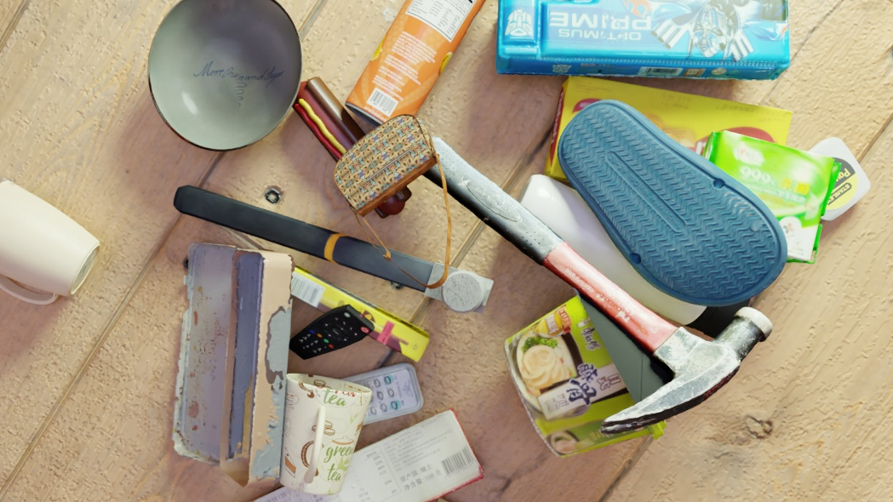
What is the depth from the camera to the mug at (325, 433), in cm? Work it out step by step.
Edges: (324, 376), (324, 495)
Actual size across the line of sight ≈ 10.6 cm
Apparent size = 495 - 376 = 119 px
Focal length ≈ 780 px
Depth = focal length * actual size / apparent size = 780 * 10.6 / 119 = 69.5 cm
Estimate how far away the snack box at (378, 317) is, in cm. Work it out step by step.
Edges: (291, 277), (426, 349)
Actual size across the line of sight ≈ 14.5 cm
Apparent size = sqrt((426 - 291)^2 + (349 - 277)^2) = 153 px
Depth = focal length * actual size / apparent size = 780 * 14.5 / 153 = 73.9 cm
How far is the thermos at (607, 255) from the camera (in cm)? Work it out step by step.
Edges: (524, 190), (729, 324)
Actual size across the line of sight ≈ 22.4 cm
Apparent size = sqrt((729 - 524)^2 + (324 - 190)^2) = 245 px
Depth = focal length * actual size / apparent size = 780 * 22.4 / 245 = 71.3 cm
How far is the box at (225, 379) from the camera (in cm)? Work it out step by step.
Edges: (259, 250), (242, 486)
Actual size across the line of sight ≈ 22.4 cm
Apparent size = sqrt((259 - 242)^2 + (486 - 250)^2) = 237 px
Depth = focal length * actual size / apparent size = 780 * 22.4 / 237 = 73.7 cm
